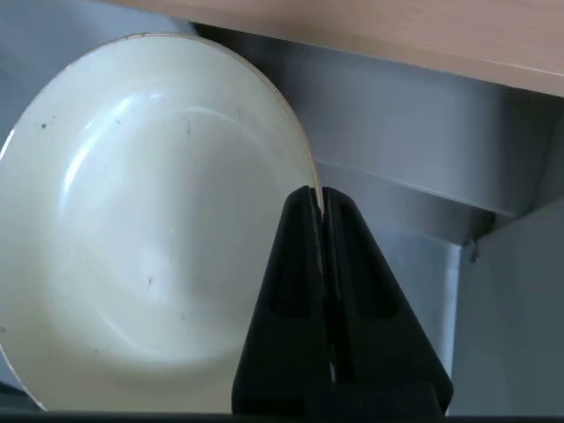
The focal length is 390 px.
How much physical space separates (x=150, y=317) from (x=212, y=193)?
2.59 inches

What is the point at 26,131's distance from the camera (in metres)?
0.173

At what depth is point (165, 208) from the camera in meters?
0.182

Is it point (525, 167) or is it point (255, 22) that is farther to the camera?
point (525, 167)

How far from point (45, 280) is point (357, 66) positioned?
1.742 ft

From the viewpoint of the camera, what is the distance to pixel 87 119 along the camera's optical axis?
0.180m

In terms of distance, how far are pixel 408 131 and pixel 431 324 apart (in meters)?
0.520

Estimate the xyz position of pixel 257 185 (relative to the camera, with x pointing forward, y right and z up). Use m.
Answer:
(0.167, -0.010, 0.011)

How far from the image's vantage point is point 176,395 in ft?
0.537

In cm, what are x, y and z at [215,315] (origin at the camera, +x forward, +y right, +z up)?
(17.6, -3.0, -4.7)

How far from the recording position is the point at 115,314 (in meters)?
0.184

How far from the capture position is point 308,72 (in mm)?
600

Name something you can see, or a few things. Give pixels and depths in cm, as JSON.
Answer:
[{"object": "plate", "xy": [139, 223], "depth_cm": 18.5}]

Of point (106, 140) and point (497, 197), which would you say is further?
point (497, 197)

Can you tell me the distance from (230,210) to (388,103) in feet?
1.502

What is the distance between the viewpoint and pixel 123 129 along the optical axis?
7.17 inches

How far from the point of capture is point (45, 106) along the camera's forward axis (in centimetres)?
17.1
